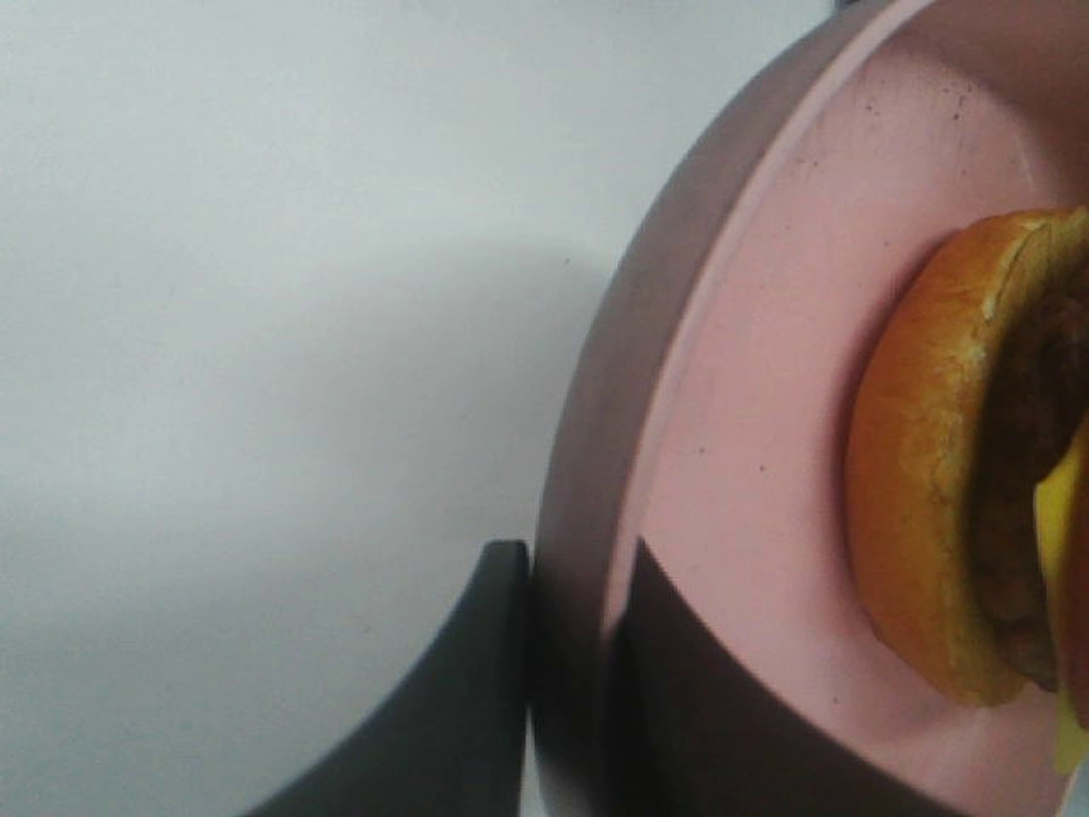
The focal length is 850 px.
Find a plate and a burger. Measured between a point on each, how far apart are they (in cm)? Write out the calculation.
Plate: at (749, 392), depth ≈ 14.5 cm
Burger: at (953, 494), depth ≈ 14.6 cm
Offset in the image plane ≈ 3.9 cm
Depth offset = 14.6 - 14.5 = 0.1 cm
Distance = √(offset in the image plane² + depth offset²) = √(3.9² + 0.1²) = 3.9 cm
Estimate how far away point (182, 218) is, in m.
0.217
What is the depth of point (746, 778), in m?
0.066
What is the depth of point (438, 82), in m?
0.264
